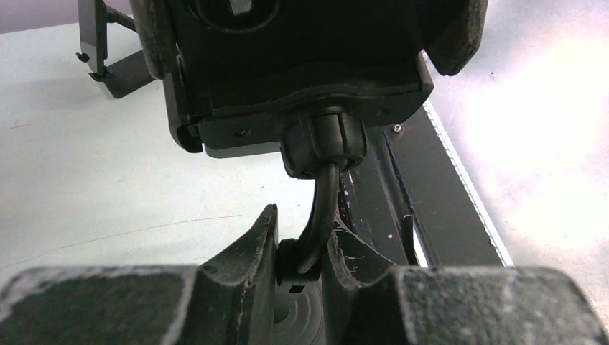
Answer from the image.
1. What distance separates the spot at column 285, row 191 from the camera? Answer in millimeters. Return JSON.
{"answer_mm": 324}
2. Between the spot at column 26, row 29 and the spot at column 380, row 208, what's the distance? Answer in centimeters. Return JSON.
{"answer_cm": 68.0}
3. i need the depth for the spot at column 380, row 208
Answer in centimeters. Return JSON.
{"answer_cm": 30.3}
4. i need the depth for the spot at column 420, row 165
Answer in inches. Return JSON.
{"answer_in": 12.7}
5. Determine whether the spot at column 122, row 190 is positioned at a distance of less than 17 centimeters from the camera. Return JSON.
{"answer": false}
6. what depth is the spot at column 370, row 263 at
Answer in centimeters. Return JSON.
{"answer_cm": 7.7}
